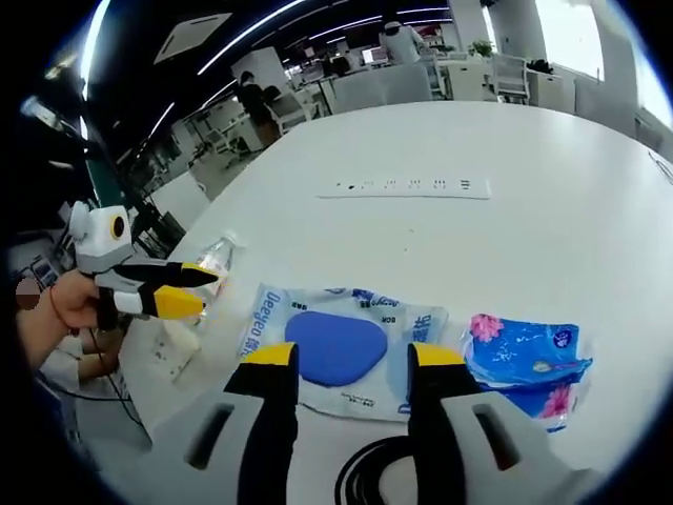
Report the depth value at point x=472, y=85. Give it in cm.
188.9cm.
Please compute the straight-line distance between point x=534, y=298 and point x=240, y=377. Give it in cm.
25.2cm.
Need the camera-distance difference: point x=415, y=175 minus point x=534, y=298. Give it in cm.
19.6cm.
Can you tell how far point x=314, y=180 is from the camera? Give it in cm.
45.7cm.
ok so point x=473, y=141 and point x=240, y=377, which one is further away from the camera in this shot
Point x=473, y=141.
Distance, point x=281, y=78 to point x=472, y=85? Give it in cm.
382.3cm.
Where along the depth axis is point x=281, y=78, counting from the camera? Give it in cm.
363.3cm.
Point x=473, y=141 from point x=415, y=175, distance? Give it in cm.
19.0cm.
